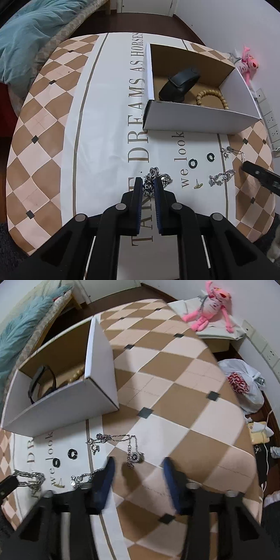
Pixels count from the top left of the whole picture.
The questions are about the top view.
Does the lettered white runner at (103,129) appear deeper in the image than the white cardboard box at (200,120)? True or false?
true
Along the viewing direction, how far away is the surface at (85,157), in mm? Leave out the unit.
166
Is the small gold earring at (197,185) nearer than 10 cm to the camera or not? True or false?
false
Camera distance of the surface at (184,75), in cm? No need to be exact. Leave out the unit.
17
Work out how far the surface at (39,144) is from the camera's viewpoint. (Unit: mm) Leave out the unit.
164
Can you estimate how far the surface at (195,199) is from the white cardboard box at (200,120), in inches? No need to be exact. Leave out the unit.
4
